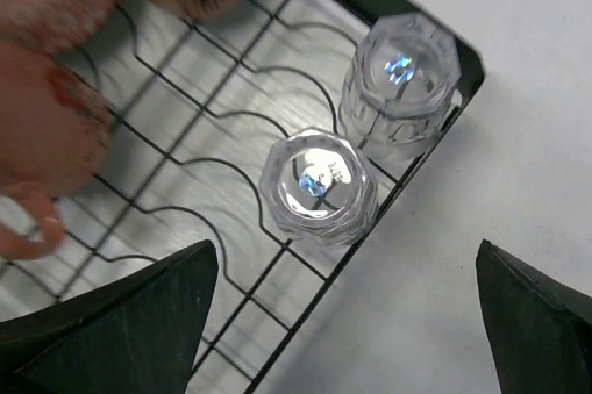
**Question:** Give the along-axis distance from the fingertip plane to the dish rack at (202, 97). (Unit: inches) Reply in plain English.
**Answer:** Counting only the direction the gripper points, the dish rack at (202, 97) is ahead of the jaw tips by 6.4 in.

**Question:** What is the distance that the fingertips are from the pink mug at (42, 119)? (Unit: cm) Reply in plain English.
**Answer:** Measured from the fingertips, the pink mug at (42, 119) is 17.5 cm away.

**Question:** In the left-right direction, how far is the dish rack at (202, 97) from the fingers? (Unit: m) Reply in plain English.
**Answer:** The lateral offset of the dish rack at (202, 97) from the gripper fingertips is 0.100 m left.

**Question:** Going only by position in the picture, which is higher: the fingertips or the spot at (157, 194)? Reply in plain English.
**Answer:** The spot at (157, 194) is higher in the picture.

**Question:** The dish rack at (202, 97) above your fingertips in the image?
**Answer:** Yes.

